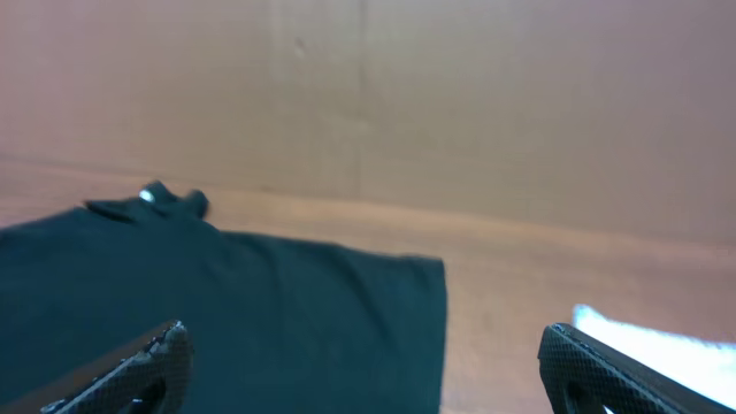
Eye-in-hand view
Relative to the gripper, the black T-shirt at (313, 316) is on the left.
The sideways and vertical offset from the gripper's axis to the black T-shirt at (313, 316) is 5.4 cm left and 18.9 cm down.
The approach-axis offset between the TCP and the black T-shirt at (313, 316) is 22.6 cm.
